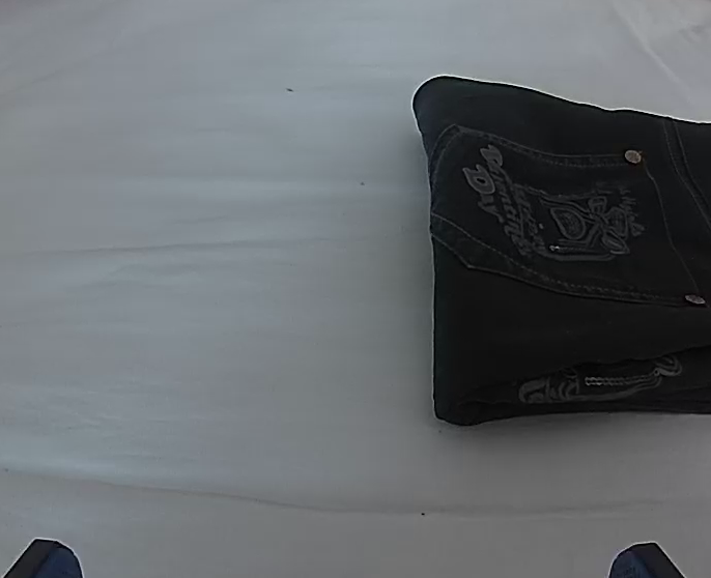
Estimate how far from the lens the spot at x=63, y=155 is.
A) 74cm
B) 22cm
C) 40cm
D) 135cm
C) 40cm
Say how far the spot at x=621, y=323 is from the spot at x=85, y=372.
A) 13cm
B) 24cm
B) 24cm
If I'm looking through this camera, how far away is the spot at x=621, y=323?
A) 13cm
B) 26cm
B) 26cm
